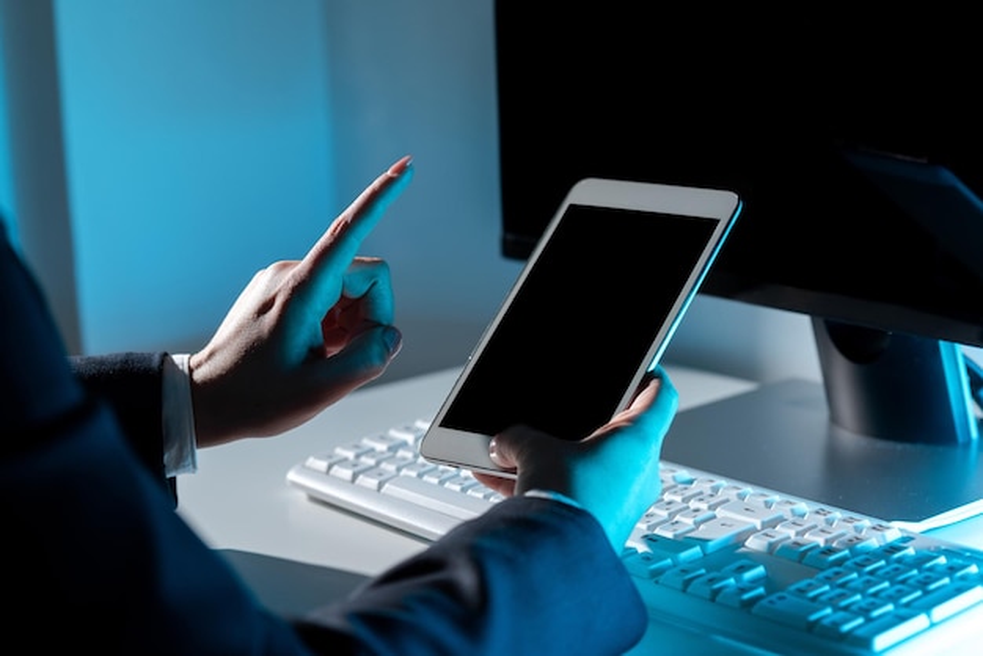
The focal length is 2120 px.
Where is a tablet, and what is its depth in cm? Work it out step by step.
Location: (584, 316)
Edges: (449, 463), (697, 190)
Span in pixels = sqrt((697 - 449)**2 + (463 - 190)**2) = 369 px
Actual span ~ 20.0 cm
Depth = focal length * actual span / span in pixels = 2120 * 20.0 / 369 = 114.9 cm
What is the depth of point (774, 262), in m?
1.291
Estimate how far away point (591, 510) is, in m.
0.999
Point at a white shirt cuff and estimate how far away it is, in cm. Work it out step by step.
Location: (178, 418)
Edges: (176, 355), (181, 473)
Span in pixels = sqrt((181 - 176)**2 + (473 - 355)**2) = 118 px
Actual span ~ 6.7 cm
Depth = focal length * actual span / span in pixels = 2120 * 6.7 / 118 = 120.4 cm
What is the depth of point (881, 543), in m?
1.087
